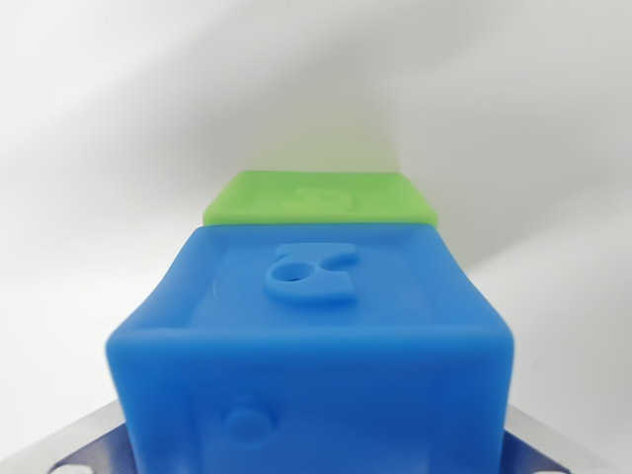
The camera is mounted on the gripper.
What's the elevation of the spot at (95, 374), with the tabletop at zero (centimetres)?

0.0 cm

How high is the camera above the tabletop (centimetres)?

16.3 cm

